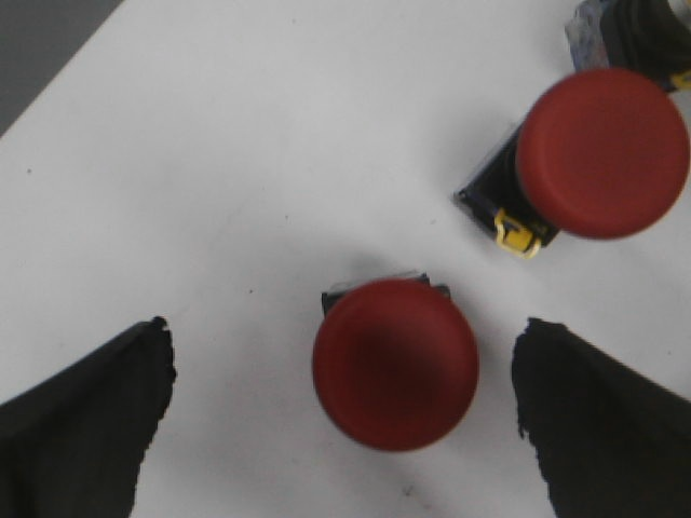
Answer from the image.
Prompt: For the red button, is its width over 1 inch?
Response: Yes.

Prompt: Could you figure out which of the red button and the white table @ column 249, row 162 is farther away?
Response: The white table.

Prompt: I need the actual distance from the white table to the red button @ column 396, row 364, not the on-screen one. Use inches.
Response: 4.2 inches.

